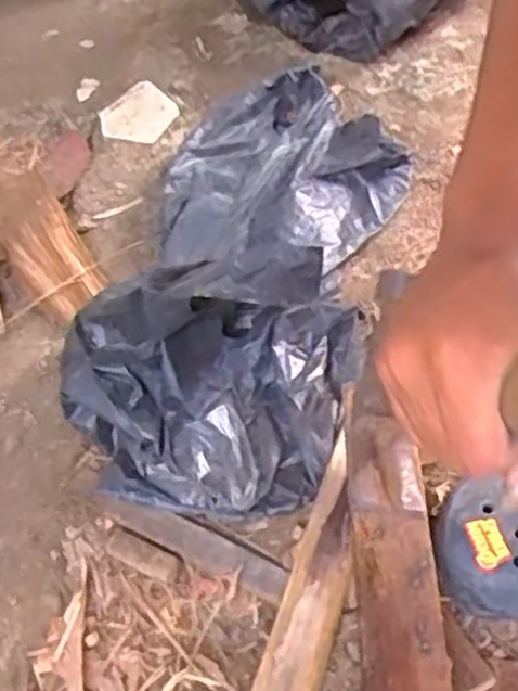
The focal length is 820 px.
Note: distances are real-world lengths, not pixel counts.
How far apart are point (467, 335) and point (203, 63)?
681 millimetres

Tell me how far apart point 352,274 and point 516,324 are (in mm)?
373

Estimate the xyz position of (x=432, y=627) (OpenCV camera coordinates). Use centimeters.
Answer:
(8.6, 13.9, 40.0)

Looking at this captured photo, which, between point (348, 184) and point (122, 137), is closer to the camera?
point (348, 184)

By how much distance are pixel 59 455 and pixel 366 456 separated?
23.6cm

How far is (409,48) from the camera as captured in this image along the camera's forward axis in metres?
0.854

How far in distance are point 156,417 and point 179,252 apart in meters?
0.150

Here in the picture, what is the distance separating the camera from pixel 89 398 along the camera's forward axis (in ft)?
1.788

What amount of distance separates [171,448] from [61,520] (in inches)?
3.35

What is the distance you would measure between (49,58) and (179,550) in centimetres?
60.2

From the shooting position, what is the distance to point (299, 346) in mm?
586

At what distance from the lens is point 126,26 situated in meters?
0.933

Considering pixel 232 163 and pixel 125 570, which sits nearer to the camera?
pixel 125 570

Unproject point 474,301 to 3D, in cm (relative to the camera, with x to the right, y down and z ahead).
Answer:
(8.1, -1.7, 30.3)

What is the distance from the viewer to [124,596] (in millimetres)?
520

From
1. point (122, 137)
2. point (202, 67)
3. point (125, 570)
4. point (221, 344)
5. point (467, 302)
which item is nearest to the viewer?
point (467, 302)

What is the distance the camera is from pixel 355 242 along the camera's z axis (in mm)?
667

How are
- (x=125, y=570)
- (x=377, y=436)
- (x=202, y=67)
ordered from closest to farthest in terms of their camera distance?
(x=377, y=436) < (x=125, y=570) < (x=202, y=67)

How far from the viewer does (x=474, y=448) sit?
11.52 inches

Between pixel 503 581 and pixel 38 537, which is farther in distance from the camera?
pixel 38 537

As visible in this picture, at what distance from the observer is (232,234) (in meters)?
0.648

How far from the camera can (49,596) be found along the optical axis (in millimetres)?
513

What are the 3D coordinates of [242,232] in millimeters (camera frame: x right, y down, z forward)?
(-13, -91, 665)
